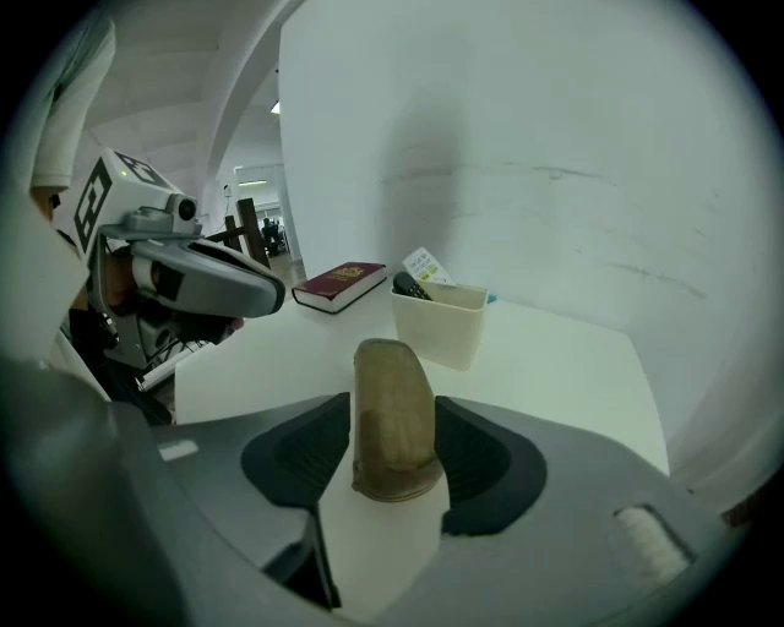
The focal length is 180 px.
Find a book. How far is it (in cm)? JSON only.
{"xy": [333, 290], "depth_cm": 39.1}
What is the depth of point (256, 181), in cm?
287.5
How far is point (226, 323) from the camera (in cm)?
12.2
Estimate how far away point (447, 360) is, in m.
0.242
